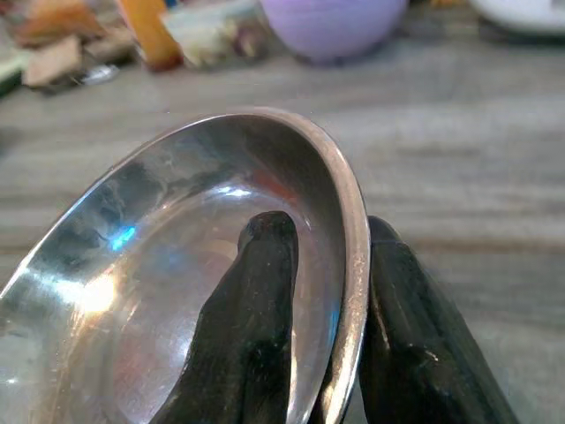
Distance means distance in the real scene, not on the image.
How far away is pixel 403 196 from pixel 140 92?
0.340 metres

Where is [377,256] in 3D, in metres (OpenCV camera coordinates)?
(0.020, 0.010, 0.074)

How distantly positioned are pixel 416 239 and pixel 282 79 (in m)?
0.227

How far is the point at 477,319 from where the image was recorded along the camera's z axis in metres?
0.126

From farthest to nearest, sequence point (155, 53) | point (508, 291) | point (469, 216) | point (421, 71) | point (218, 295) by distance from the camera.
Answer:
point (155, 53) → point (421, 71) → point (469, 216) → point (508, 291) → point (218, 295)

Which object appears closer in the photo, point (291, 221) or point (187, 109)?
point (291, 221)

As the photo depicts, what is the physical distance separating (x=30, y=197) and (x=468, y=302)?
0.305 metres

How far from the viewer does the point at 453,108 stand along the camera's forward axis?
0.232 metres

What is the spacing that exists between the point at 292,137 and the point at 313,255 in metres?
0.042

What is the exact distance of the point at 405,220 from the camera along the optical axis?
16.9 cm

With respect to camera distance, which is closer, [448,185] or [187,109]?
[448,185]

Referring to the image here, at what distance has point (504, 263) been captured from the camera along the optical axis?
0.460 feet

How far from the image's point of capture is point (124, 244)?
0.186 m

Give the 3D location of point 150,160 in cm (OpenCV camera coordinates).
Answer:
(-6.5, -2.3, 17.6)

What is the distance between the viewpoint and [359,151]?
0.721 ft

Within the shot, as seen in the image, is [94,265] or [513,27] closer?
[94,265]

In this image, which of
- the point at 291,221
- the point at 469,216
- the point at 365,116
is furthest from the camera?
the point at 365,116

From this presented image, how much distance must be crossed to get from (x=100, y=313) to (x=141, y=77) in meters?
0.365

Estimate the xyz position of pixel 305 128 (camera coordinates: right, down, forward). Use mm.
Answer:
(7, -25, 116)

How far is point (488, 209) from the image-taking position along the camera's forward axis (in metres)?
0.163

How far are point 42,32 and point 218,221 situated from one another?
47.9 cm

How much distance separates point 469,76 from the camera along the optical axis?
259 mm

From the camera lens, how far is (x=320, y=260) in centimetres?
12.3
